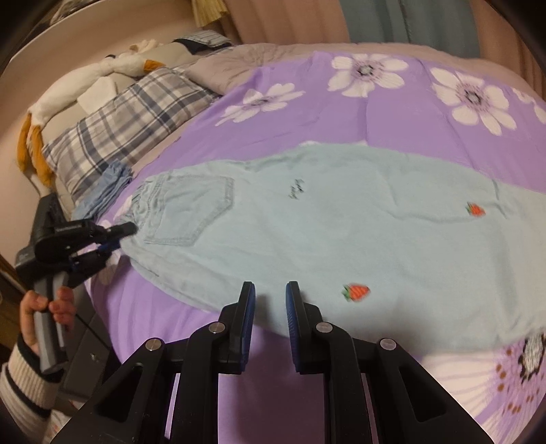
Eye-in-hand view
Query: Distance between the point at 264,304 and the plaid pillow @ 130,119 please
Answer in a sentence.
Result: They're about 800 millimetres apart.
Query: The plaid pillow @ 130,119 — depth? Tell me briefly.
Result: Looks like 549 millimetres.
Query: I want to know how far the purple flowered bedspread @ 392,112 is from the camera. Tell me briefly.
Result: Somewhere near 287 millimetres.
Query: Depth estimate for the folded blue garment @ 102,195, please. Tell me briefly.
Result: 418 millimetres or so.
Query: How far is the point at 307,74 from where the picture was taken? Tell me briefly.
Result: About 499 millimetres.
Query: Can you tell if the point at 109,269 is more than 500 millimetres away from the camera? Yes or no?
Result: no
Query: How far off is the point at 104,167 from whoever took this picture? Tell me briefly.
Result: Close to 503 millimetres.
